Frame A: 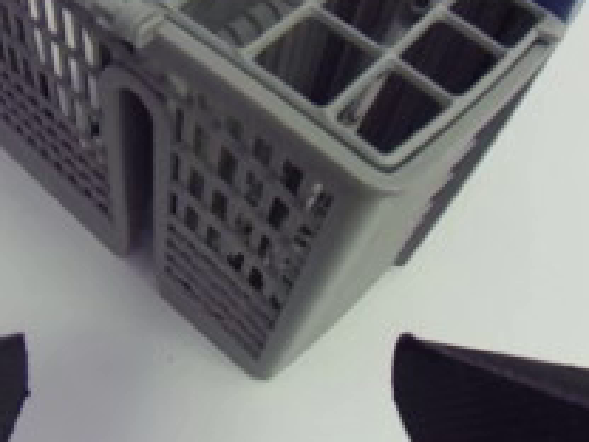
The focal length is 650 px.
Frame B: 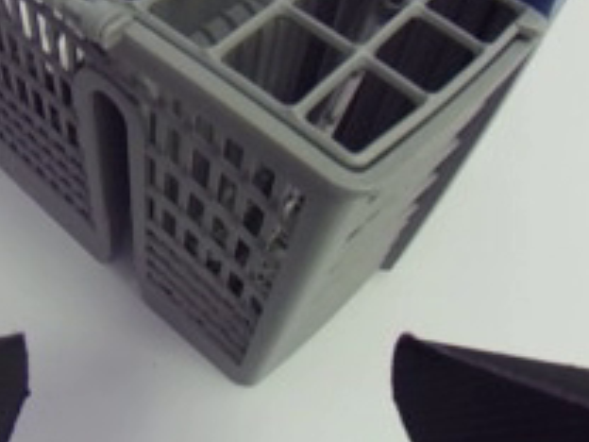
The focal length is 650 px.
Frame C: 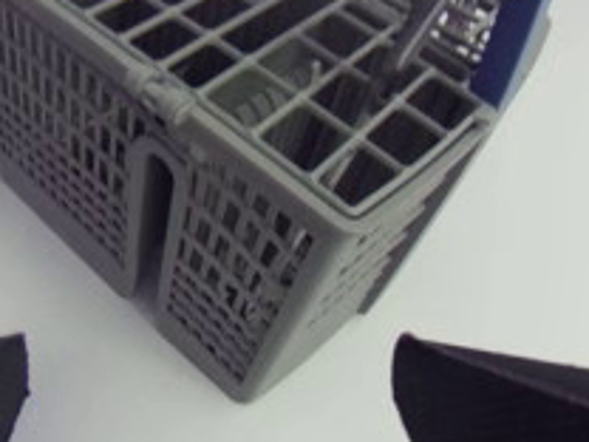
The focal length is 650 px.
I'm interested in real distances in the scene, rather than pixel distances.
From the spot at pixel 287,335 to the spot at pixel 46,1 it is 4.6 inches.
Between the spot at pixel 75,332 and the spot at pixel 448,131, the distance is 6.1 inches.
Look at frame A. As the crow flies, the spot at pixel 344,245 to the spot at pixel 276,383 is 3.7 inches.
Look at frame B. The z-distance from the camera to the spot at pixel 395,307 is 8.7 inches.
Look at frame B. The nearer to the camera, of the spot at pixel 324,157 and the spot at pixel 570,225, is the spot at pixel 324,157.
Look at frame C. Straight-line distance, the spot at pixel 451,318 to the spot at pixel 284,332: 4.8 inches.
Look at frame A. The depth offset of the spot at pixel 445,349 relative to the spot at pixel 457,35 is -0.9 inches.
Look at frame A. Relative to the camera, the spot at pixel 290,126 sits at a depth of 3.9 inches.
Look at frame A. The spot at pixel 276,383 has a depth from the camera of 7.9 inches.
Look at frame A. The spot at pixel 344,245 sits 4.7 inches from the camera.
